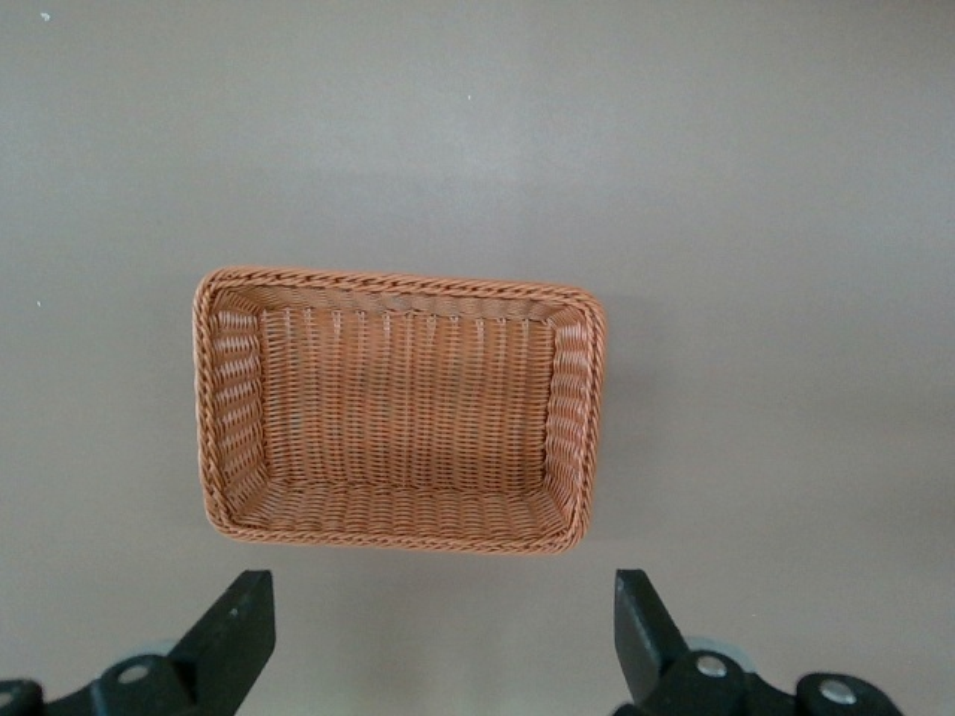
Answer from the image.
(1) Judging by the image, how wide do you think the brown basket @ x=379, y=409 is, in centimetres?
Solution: I'd put it at 23.4 cm.
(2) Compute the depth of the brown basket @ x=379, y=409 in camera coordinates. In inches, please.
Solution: It's roughly 21.4 in from the lens.
